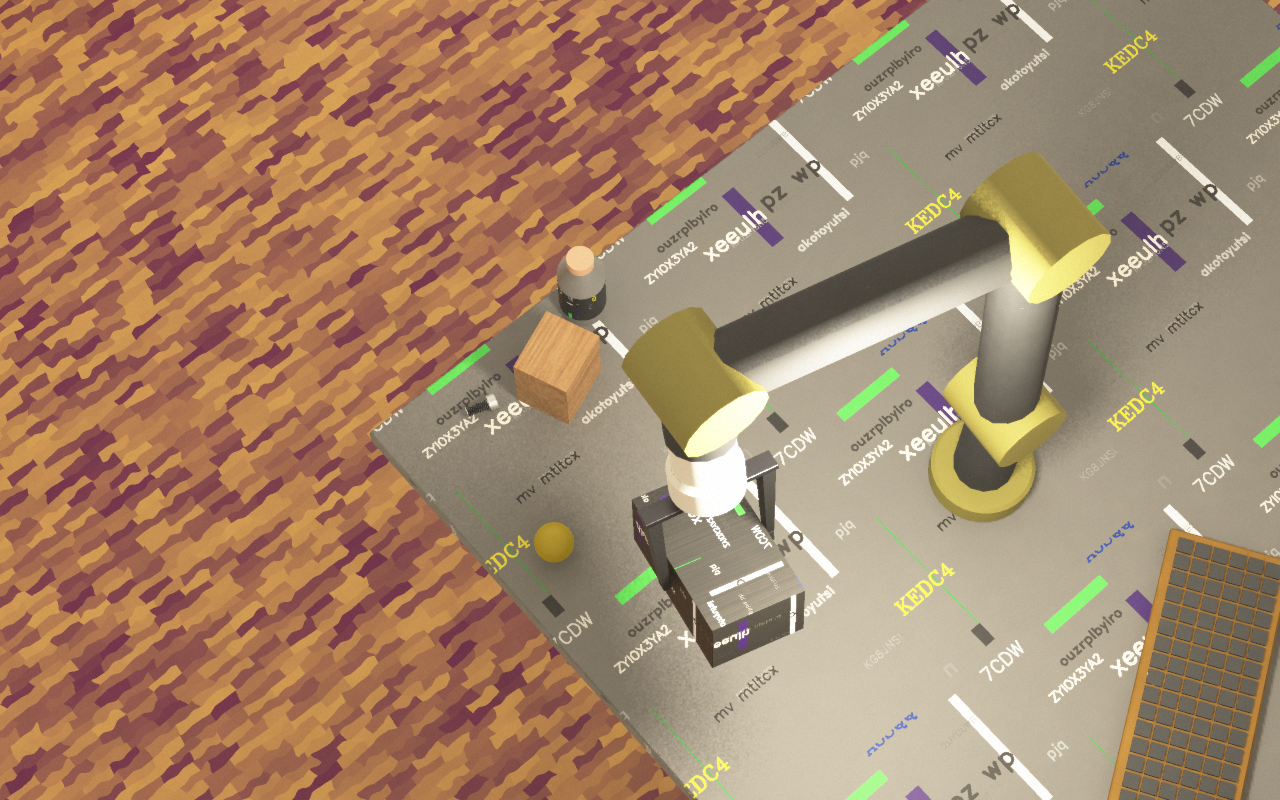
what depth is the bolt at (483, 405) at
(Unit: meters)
2.51 meters
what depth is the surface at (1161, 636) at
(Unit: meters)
2.40 meters
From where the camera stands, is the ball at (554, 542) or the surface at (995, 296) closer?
the surface at (995, 296)
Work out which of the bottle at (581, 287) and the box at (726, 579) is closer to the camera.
the box
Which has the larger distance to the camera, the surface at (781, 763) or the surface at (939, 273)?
the surface at (781, 763)
